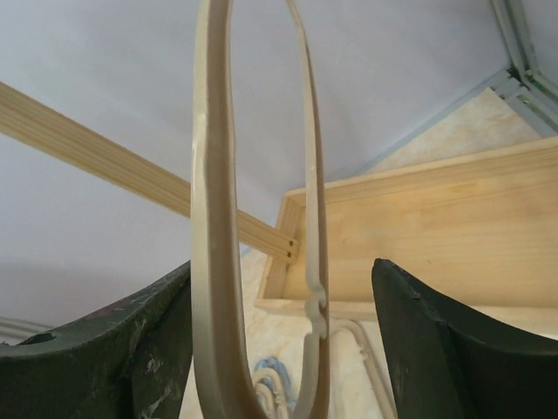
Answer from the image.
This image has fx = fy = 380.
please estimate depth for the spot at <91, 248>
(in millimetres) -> ~819 mm
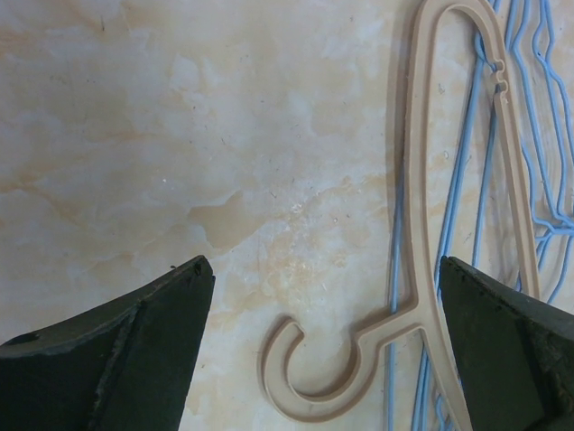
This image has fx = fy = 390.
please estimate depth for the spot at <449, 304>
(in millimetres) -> ~133 mm
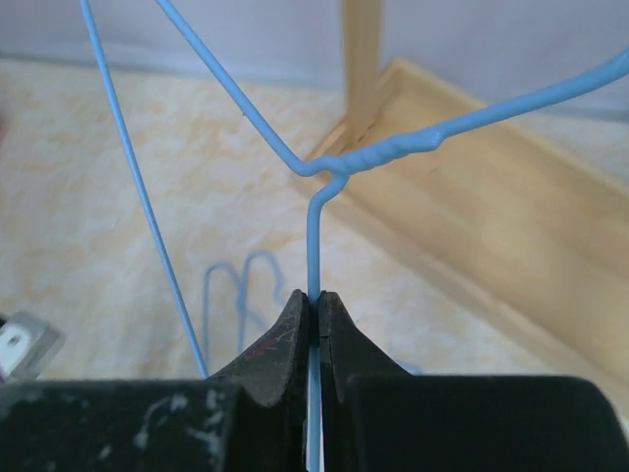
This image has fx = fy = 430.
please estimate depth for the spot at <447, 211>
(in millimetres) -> ~563 mm
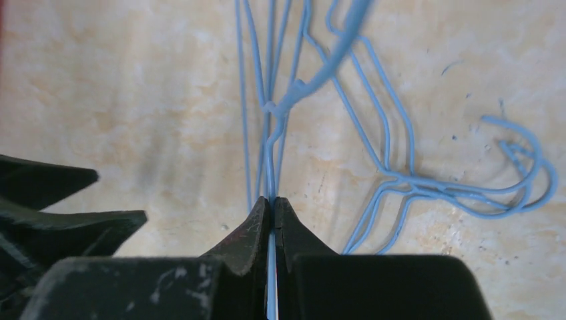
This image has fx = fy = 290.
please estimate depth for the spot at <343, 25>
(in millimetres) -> ~256 mm
